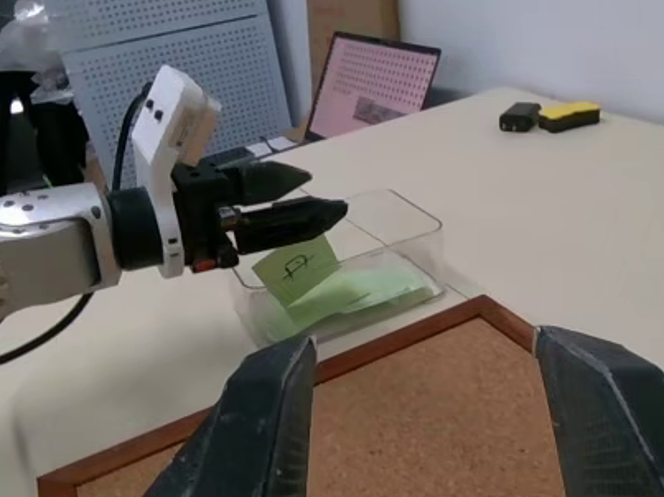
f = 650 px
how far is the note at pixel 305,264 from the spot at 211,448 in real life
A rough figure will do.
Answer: about 37 centimeters
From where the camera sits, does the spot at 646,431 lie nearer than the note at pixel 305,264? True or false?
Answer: true
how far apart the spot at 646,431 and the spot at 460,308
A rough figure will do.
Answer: about 37 centimeters
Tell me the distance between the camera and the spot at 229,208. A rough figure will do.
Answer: about 38 centimeters
